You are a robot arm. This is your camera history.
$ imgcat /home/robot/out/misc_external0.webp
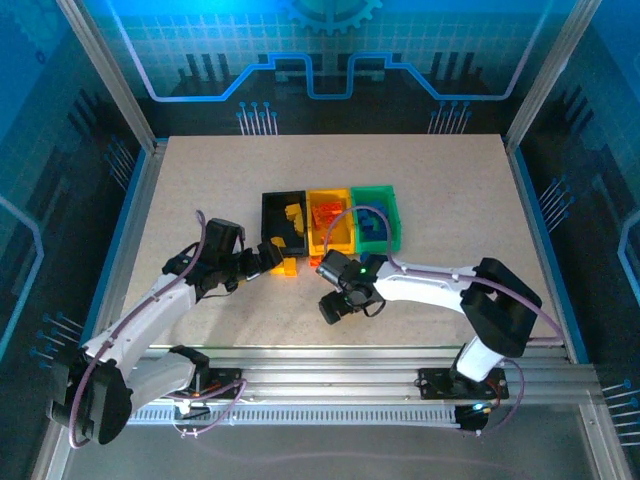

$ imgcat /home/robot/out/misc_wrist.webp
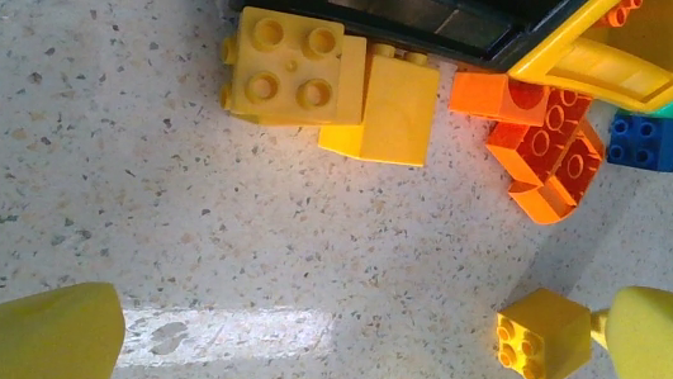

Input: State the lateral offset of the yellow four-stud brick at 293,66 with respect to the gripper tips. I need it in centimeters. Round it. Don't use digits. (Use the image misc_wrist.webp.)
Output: two centimetres left
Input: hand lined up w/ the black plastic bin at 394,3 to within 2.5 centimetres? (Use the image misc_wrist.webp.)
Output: no
